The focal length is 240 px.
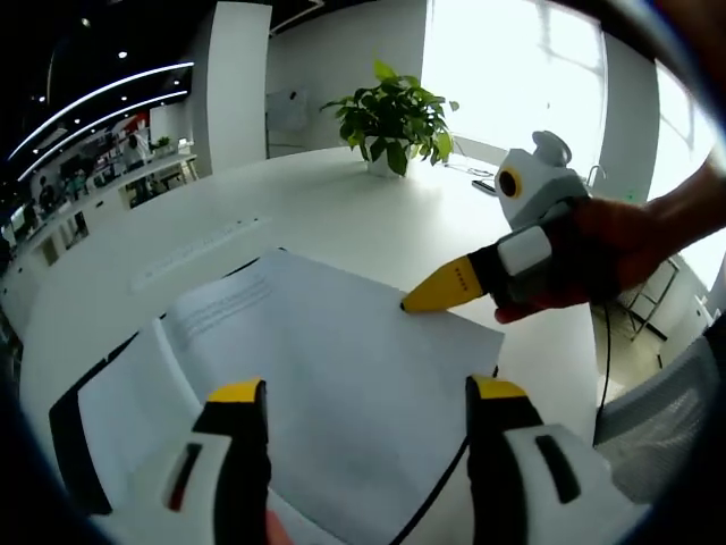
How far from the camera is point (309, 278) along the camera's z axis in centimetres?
27.5

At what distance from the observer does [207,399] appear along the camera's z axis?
139 millimetres

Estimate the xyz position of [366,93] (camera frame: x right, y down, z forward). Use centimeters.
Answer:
(0.2, -51.8, 55.6)

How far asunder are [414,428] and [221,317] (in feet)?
0.67

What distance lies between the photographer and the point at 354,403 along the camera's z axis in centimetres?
15.5

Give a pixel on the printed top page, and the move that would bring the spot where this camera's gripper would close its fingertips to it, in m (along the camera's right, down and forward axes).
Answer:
[330, 352], offset (-0.033, 0.009, 0.075)

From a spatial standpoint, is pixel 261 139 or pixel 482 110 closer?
pixel 482 110

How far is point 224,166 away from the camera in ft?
6.93

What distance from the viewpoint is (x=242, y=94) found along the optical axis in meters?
1.80

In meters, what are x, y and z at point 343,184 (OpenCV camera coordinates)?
(-0.062, -0.234, 0.610)

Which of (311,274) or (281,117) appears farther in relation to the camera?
(281,117)

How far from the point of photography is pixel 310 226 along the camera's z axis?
396mm

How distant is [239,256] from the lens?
0.32 metres

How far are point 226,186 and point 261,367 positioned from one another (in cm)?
64.0

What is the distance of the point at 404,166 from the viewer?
1.979 ft

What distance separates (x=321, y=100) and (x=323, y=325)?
3.04 meters

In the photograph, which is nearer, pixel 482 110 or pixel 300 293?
pixel 300 293

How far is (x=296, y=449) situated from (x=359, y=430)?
0.05m
